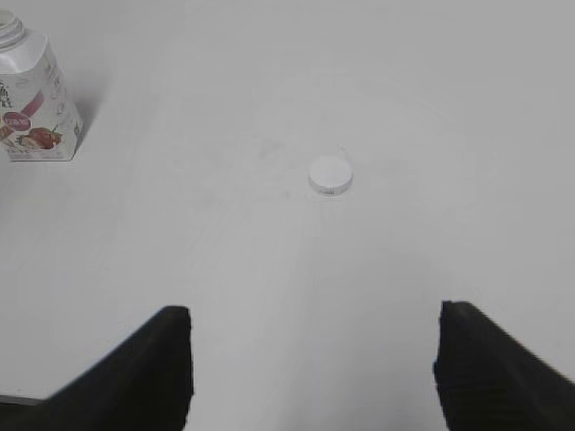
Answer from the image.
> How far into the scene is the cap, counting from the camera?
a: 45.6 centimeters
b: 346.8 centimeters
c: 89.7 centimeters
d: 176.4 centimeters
a
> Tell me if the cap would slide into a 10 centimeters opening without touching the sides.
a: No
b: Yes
b
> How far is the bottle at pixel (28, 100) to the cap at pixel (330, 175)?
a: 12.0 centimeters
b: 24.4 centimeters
b
